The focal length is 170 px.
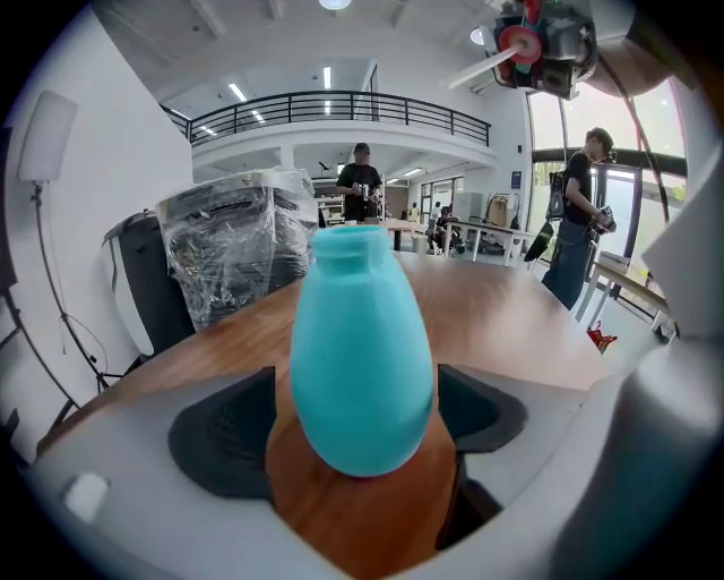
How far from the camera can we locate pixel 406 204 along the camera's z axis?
455.1cm

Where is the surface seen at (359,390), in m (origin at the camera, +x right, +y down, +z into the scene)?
(-0.001, 0.044, 0.065)

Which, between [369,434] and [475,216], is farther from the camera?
[475,216]

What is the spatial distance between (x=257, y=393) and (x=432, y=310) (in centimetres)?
25.2

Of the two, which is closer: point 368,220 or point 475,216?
point 368,220

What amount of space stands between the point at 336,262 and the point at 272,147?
3.95 meters

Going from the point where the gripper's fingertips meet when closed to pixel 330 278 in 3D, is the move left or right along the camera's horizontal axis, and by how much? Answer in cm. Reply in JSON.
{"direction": "left", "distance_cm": 2.0}

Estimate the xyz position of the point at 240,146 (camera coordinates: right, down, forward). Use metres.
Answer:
(-2.348, -2.685, 2.341)

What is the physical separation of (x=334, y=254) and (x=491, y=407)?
0.286 ft

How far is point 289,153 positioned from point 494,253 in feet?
15.81

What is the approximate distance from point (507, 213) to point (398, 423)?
458.8cm

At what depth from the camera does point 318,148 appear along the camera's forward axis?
9.590 feet

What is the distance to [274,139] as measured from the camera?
2.43 m

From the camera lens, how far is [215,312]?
16.26 inches

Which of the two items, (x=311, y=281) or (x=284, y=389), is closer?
(x=311, y=281)

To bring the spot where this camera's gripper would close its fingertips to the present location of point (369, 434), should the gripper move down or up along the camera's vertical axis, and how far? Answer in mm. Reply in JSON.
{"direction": "down", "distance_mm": 20}

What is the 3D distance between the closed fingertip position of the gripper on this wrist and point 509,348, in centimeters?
19.5

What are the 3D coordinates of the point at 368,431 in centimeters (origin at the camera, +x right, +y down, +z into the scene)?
(0.3, 7.1, 6.8)

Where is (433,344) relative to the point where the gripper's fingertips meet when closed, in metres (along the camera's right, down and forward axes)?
(0.080, 0.020, 0.083)

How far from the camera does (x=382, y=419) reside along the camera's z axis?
0.07 meters

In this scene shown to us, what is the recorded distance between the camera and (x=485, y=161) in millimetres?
3036

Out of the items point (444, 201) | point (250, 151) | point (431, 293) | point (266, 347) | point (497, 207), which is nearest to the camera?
point (266, 347)

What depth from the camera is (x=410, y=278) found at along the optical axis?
381mm

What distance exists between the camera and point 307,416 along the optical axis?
0.07 meters

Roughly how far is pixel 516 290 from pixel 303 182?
69.5cm

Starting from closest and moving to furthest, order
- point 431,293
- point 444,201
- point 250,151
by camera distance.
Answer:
1. point 431,293
2. point 250,151
3. point 444,201

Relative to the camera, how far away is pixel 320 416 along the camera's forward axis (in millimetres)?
70
